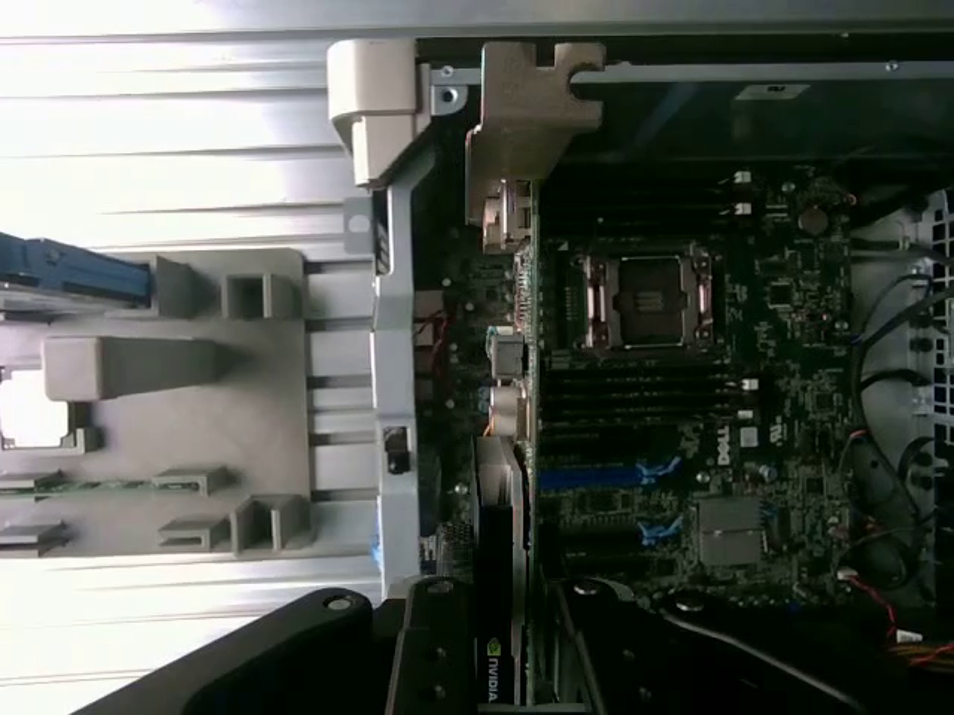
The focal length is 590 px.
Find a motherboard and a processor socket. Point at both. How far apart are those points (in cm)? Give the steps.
Motherboard: pixel (693, 343), depth ≈ 39.2 cm
Processor socket: pixel (647, 298), depth ≈ 39.2 cm
Gap across the image ≈ 4.3 cm
Depth gap = 39.2 − 39.2 = 0.0 cm
Distance = √(gap across the image² + depth gap²) = √(4.3² + 0.0²) = 4.3 cm
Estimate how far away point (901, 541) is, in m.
0.393
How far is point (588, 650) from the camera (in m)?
0.086
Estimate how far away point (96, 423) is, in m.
0.398
